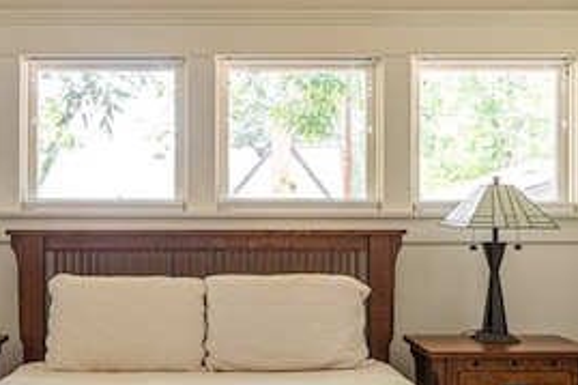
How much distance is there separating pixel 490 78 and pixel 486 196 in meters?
0.74

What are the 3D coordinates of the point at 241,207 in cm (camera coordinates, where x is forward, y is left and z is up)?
(340, 24, -8)

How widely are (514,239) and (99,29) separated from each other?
224 centimetres

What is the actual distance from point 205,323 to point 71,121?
4.11 feet

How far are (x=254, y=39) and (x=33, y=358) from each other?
1828 mm

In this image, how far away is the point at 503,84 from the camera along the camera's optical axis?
12.1 feet

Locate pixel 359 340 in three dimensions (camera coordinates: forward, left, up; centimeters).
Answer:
(293, -29, -62)

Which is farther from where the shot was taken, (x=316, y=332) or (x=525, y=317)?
(x=525, y=317)

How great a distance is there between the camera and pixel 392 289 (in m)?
3.34

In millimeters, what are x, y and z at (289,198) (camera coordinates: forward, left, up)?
(3456, 11, -38)

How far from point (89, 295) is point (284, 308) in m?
0.82

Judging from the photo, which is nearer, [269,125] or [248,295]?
[248,295]

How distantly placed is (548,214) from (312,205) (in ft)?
3.71

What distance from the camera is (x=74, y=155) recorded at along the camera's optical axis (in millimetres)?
3361

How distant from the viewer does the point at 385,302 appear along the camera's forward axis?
10.9ft

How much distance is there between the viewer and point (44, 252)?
3.15 meters

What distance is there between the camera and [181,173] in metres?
3.39

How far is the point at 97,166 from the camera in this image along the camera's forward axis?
11.1 feet

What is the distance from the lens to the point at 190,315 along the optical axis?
2855 millimetres

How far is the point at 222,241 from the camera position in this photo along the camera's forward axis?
325cm
